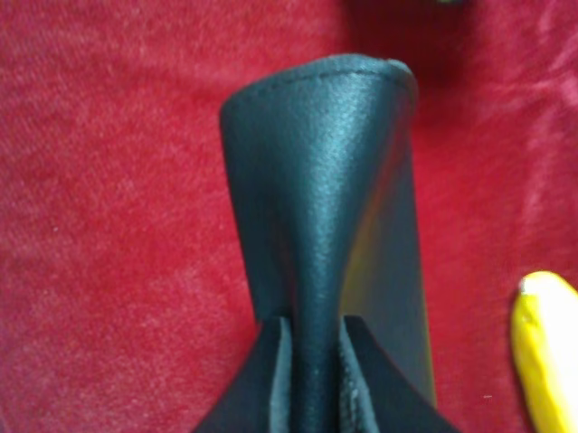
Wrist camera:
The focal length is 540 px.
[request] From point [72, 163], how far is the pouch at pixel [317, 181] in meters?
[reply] Straight line: 0.165 m.
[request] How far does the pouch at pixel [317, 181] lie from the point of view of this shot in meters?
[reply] 0.110 m, roughly.
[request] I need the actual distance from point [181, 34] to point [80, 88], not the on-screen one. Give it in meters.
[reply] That's roughly 0.051 m.
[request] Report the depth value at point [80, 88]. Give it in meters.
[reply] About 0.243 m.
